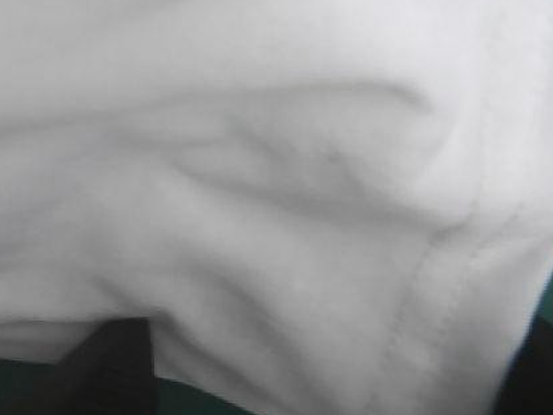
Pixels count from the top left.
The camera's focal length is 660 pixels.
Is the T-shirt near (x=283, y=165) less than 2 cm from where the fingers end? No.
